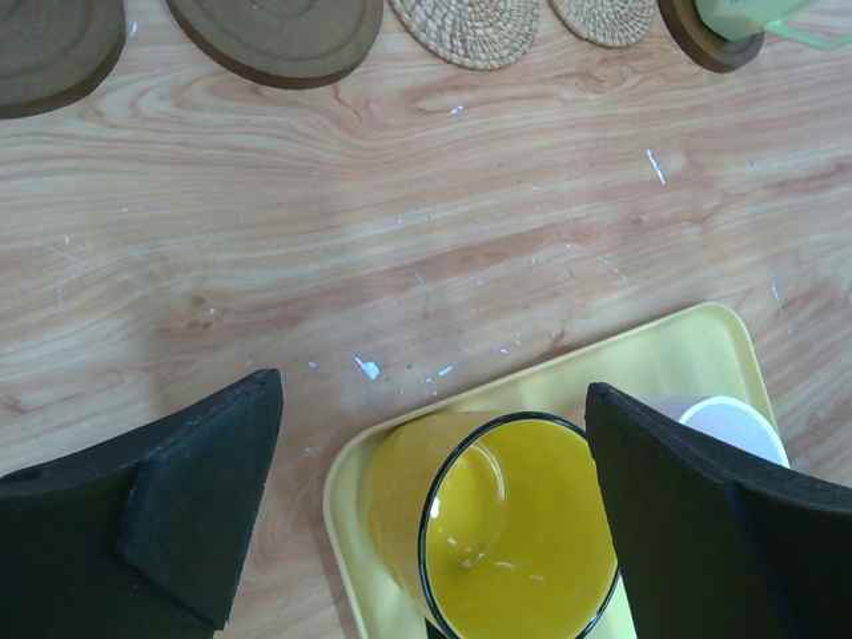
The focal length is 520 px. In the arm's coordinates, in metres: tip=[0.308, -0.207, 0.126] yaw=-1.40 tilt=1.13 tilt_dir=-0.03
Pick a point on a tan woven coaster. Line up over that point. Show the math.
Tan woven coaster: pixel (474, 33)
Where the gripper would land: (341, 406)
Gap right in the picture ~ 0.062 m
Gap up in the picture ~ 0.222 m
Picture right, in the arm's axes = (cos(yaw), sin(yaw)) = (cos(-1.40), sin(-1.40)) = (0.170, -0.985)
Picture up, in the arm's axes = (-sin(yaw), cos(yaw)) = (0.985, 0.170)
Move = gap right * picture right + gap up * picture up = 0.062 * (0.170, -0.985) + 0.222 * (0.985, 0.170) = (0.229, -0.023) m
Target = tip + move = (0.308, -0.207) + (0.229, -0.023) = (0.537, -0.230) m
Distance to move = sqrt(0.229**2 + (-0.023)**2) = 0.230 m
Lined up before the move (within 0.02 m)? 0.230 >= 0.02, so no
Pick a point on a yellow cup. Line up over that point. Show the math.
Yellow cup: pixel (481, 506)
Where the gripper would land: (341, 406)
Gap right in the picture ~ 0.071 m
Gap up in the picture ~ -0.047 m
Picture right, in the arm's axes = (cos(yaw), sin(yaw)) = (cos(-1.40), sin(-1.40)) = (0.170, -0.985)
Picture up, in the arm's axes = (-sin(yaw), cos(yaw)) = (0.985, 0.170)
Move = gap right * picture right + gap up * picture up = 0.071 * (0.170, -0.985) + (-0.047) * (0.985, 0.170) = (-0.034, -0.078) m
Target = tip + move = (0.308, -0.207) + (-0.034, -0.078) = (0.274, -0.285) m
Distance to move = sqrt((-0.034)**2 + (-0.078)**2) = 0.085 m
Lined up before the move (within 0.02 m)? 0.085 >= 0.02, so no
